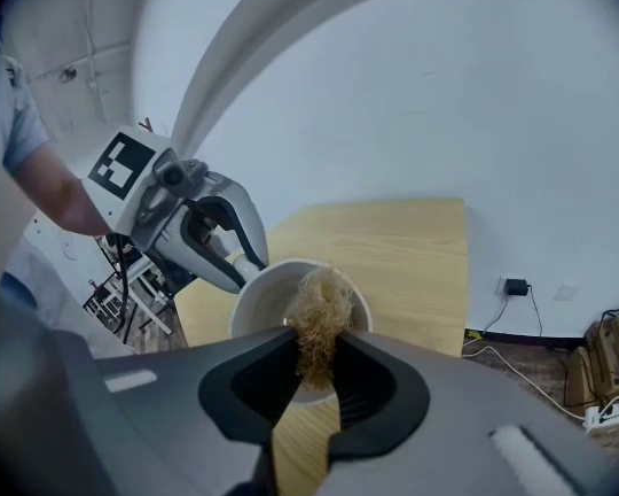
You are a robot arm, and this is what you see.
From where this photo was taken, how far away is the spot at (280, 341) (m)? 0.084 metres.
What is the distance between the camera and the spot at (416, 162) (m)? 0.392 metres.
What is the depth separation between the spot at (167, 184) and the spot at (307, 122), the farther of the two (m)? 0.379 metres.
